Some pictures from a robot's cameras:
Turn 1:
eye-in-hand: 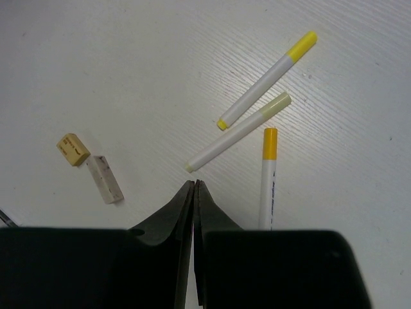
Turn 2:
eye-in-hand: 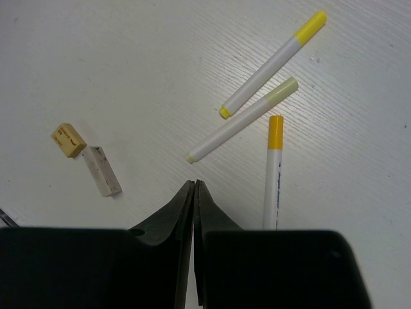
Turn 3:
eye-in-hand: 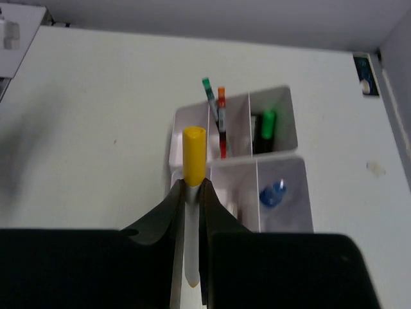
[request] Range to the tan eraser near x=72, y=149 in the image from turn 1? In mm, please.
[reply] Roughly 282 mm.
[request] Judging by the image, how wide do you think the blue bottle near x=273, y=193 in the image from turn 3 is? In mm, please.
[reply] Roughly 22 mm.
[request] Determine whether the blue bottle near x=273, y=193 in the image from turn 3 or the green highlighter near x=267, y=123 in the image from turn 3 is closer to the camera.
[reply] The blue bottle.
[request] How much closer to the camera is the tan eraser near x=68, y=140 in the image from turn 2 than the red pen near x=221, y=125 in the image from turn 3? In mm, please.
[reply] 81 mm.
